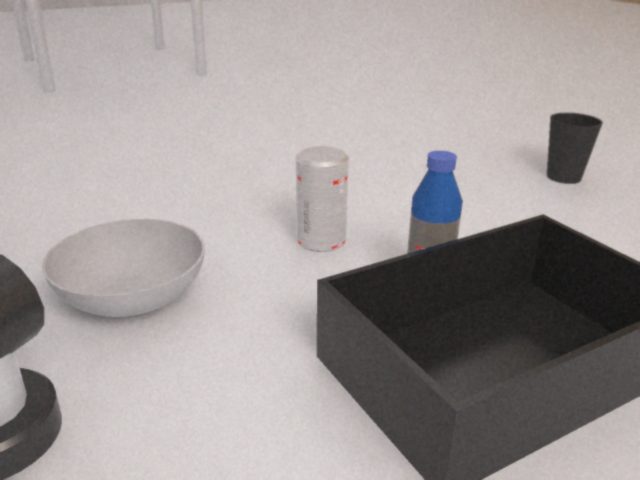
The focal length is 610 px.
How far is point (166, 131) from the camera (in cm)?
120.7
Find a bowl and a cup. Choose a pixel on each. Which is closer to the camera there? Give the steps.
Bowl: at (124, 266), depth: about 73.0 cm
Cup: at (570, 145), depth: about 95.8 cm
Depths: 73.0 < 95.8
Closer: bowl
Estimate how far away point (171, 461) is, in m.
0.484
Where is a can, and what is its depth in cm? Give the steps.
Position in the image: (321, 198)
Edge pixels: (322, 146), (322, 251)
Size in pixels = 251 - 146 = 105 px
True size: about 13.2 cm
Depth = focal length * true size / size in pixels = 610 * 13.2 / 105 = 76.7 cm
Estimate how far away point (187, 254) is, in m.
0.719
